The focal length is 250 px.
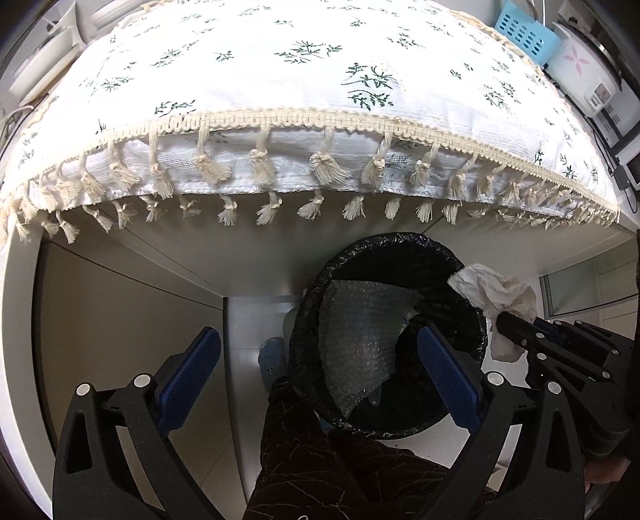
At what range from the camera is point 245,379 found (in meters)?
0.816

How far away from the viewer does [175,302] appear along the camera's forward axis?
1.475 feet

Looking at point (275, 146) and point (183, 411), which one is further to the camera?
point (275, 146)

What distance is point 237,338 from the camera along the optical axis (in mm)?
854

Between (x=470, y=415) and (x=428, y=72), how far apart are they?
0.202 m

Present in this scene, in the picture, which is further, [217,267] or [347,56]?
[217,267]

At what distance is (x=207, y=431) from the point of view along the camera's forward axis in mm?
516

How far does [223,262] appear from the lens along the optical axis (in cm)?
40.6

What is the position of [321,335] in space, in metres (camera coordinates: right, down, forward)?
(0.005, 0.092, 0.305)

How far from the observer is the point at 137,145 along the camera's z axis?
0.096 meters

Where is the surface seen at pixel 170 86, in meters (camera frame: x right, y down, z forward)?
(-0.092, -0.111, 0.103)

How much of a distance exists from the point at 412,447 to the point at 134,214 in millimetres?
1188

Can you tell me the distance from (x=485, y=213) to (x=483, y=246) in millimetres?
246

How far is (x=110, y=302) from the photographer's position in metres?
0.242

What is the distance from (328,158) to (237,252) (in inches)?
10.79

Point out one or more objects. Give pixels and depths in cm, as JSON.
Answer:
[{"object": "tasselled tablecloth", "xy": [280, 79], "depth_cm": 10.6}]

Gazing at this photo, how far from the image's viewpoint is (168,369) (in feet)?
0.227

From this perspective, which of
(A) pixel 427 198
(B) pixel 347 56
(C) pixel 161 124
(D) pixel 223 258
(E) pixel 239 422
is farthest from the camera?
(E) pixel 239 422
